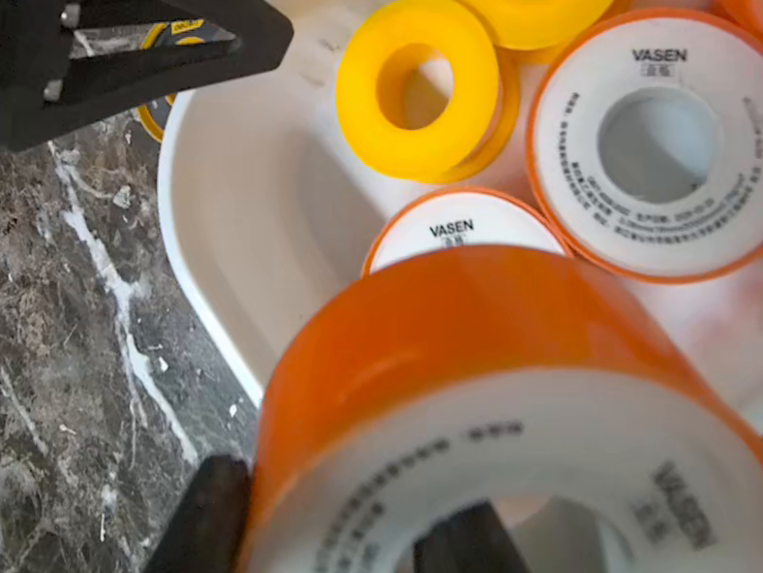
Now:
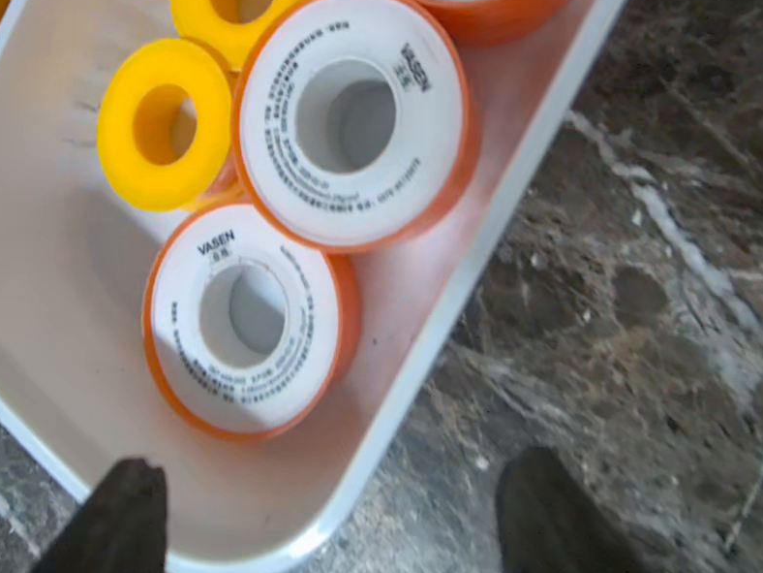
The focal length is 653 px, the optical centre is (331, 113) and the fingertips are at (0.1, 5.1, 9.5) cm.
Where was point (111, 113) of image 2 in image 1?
[355, 60]
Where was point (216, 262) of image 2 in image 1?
[445, 247]
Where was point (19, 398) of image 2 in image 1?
[242, 340]
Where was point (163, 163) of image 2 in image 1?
[404, 127]
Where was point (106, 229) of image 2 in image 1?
[321, 179]
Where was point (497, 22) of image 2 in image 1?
out of view
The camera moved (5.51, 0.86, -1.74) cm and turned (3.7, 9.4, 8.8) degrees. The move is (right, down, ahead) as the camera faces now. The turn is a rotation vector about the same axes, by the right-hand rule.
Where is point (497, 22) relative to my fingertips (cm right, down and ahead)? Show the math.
In image 1: out of view, so can't triangulate
Estimated depth ≈ 19.2 cm
Right of the camera ≈ 4.9 cm
Down from the camera ≈ -2.5 cm
Offset = (right, down, depth) - fingertips = (4.9, -2.5, 19.2) - (0.1, 5.1, 9.5) = (4.8, -7.6, 9.7) cm
If I closed now, would that point be between the fingertips? no
